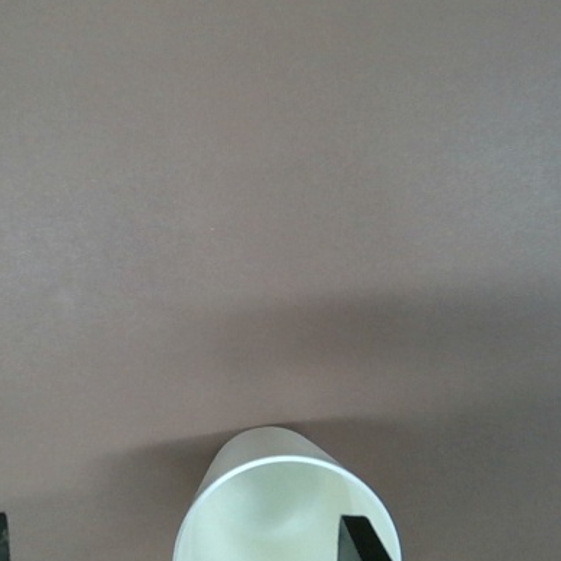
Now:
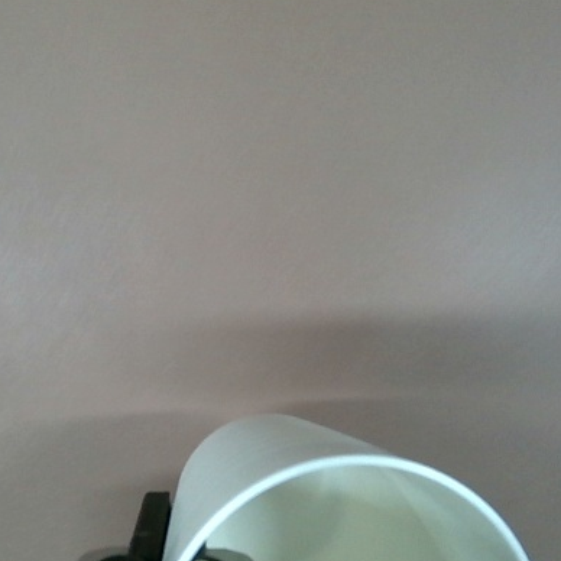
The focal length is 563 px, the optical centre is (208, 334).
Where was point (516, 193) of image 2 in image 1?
[509, 41]
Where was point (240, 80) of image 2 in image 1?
out of view
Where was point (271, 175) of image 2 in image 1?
[288, 49]
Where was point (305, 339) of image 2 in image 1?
[331, 191]
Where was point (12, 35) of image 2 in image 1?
out of view
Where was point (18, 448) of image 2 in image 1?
[91, 311]
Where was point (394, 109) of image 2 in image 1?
out of view
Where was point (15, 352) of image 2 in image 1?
[81, 228]
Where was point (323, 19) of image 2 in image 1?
out of view
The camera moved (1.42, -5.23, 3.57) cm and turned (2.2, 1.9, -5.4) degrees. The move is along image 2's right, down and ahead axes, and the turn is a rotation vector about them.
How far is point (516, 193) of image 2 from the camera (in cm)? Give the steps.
In image 1: (509, 41)
Lens distortion: small
With the camera's turn undone = (509, 41) rotated by (-2.2, -1.9, 5.4) degrees = (504, 100)
Shift in y = 100 - 193 = -93 px
Pixels from centre = 100 - 334 = -234 px
Depth = (focal length * move down - pixels from centre * move ahead) / shift = (563 * (-5.23) - (-234) * 3.57) / (-93) = (-2944.49 - (-835.38)) / (-93) = -2109.11 / (-93) = 22.7 cm
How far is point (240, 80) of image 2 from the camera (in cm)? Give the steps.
In image 1: out of view, so can't triangulate
Depth by eye: about 22.1 cm
